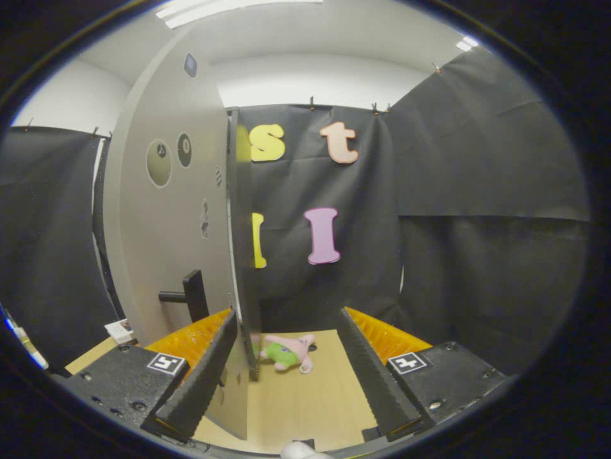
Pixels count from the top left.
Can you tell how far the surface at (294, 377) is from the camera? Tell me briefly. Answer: Estimated at 54.0 centimetres.
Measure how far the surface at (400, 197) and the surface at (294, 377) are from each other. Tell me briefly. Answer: That's roughly 103.0 centimetres.
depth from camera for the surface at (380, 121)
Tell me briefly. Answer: The surface at (380, 121) sits about 102.2 centimetres away.
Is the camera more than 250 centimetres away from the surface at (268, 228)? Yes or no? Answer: No.
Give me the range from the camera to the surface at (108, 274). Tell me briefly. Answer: 80.9 centimetres.
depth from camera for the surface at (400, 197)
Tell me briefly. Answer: Looks like 99.5 centimetres.
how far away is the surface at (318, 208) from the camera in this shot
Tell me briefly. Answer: 101.7 centimetres.
